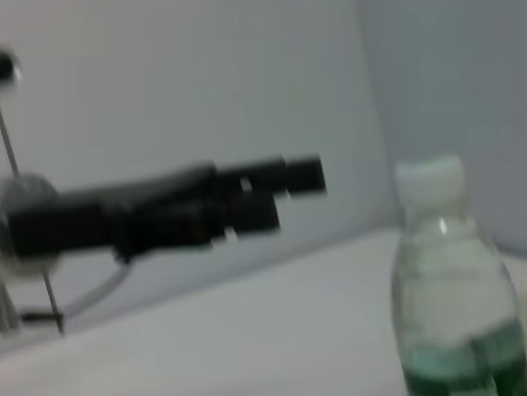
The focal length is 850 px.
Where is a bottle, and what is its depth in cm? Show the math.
Pixel: (459, 333)
Edge pixels: (398, 350), (522, 327)
Apparent span = sqrt((522 - 398)^2 + (350 - 327)^2) = 126 px
Actual span: about 5.8 cm
Distance from the camera = focal length * actual span / apparent span = 850 * 5.8 / 126 = 39.1 cm
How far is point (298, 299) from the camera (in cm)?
79.8
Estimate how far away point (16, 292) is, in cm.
81.0
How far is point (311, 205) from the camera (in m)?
0.943
